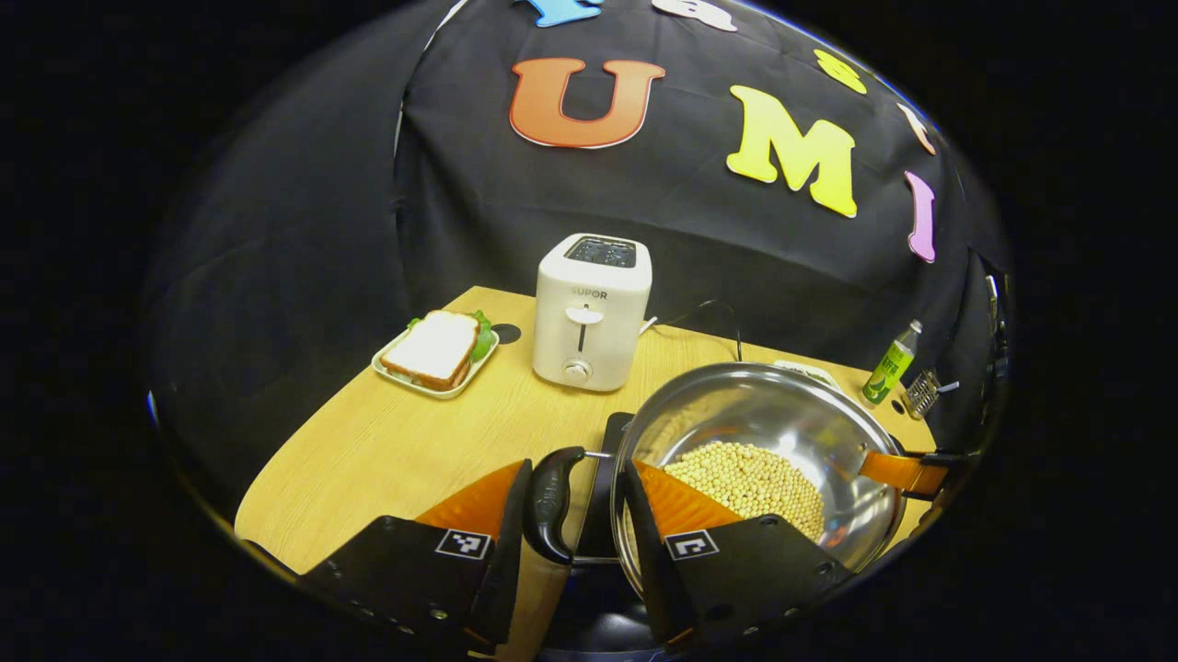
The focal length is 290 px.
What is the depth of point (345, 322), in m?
0.46
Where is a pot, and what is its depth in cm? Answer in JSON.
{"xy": [730, 403], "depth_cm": 22.5}
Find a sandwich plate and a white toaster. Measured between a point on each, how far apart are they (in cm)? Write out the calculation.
Sandwich plate: pixel (402, 380), depth ≈ 27.9 cm
White toaster: pixel (594, 269), depth ≈ 28.0 cm
Difference across the image ≈ 24.9 cm
Depth difference = 28.0 − 27.9 = 0.1 cm
Straight-line distance = √(difference across the image² + depth difference²) = √(24.9² + 0.1²) = 24.9 cm
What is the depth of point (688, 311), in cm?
59.6
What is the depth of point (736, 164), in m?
0.44
